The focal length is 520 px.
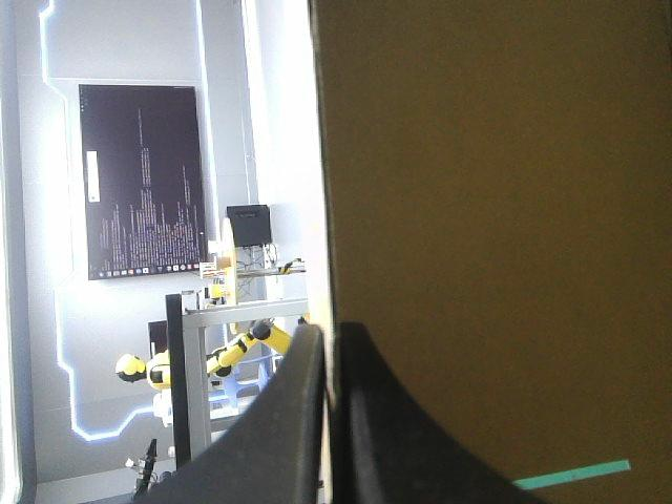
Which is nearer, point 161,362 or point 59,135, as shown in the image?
point 161,362

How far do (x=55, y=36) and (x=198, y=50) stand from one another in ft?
4.696

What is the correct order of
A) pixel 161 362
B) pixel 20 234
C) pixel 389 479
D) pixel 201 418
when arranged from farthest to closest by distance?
1. pixel 20 234
2. pixel 161 362
3. pixel 201 418
4. pixel 389 479

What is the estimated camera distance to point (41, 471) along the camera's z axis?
513.2 centimetres

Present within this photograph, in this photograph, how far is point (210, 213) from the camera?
5.768 meters

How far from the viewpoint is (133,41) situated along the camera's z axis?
563.0 centimetres

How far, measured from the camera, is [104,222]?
17.931 ft

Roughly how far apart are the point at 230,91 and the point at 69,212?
7.005 feet

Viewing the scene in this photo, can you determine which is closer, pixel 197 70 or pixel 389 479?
pixel 389 479

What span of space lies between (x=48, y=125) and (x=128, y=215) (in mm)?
1180

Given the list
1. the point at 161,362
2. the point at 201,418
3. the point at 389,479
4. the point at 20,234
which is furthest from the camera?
the point at 20,234

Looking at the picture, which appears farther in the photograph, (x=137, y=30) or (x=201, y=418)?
(x=137, y=30)

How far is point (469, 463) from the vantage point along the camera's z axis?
0.067 meters

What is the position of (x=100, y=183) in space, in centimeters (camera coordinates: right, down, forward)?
(-242.5, -45.1, 547.3)

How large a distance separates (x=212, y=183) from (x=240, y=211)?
45.3 centimetres

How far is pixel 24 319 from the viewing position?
203.37 inches

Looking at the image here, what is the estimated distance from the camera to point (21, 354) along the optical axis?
16.673ft

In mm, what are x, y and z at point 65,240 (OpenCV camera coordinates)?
(-2715, 151, 5342)

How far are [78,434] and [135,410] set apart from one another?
22.31 inches

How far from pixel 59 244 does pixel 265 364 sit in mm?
2429

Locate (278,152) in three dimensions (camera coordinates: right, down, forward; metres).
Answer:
(-0.561, -0.777, 5.470)

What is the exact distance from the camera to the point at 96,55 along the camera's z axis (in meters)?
5.510

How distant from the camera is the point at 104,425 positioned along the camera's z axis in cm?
531.4
